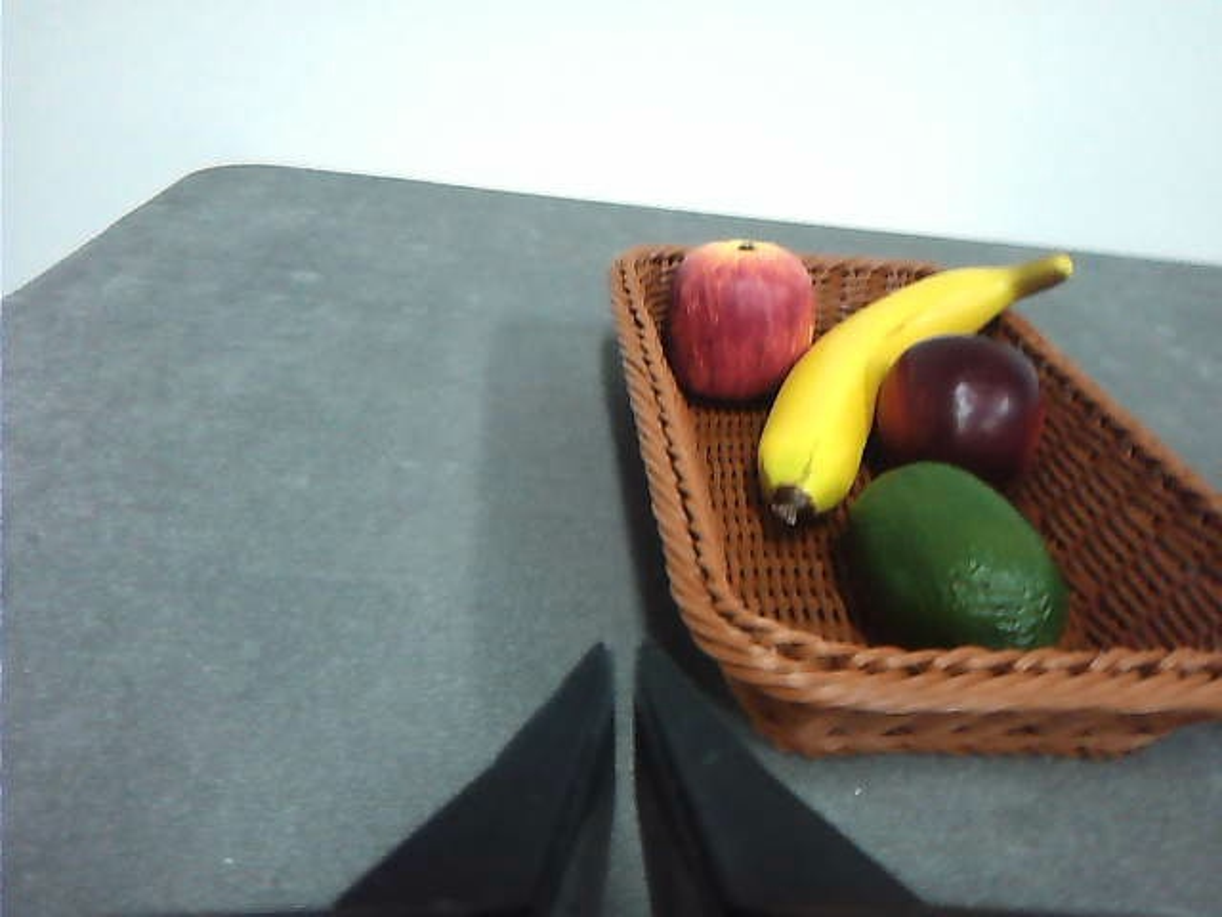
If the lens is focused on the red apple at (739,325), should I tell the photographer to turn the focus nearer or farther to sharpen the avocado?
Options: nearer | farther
nearer
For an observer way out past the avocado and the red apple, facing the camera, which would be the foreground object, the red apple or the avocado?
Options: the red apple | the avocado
the red apple
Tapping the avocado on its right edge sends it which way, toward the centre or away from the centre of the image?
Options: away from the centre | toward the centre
toward the centre
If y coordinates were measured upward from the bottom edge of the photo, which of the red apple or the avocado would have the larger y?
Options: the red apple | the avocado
the red apple
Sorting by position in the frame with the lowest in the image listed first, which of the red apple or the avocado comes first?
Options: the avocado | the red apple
the avocado
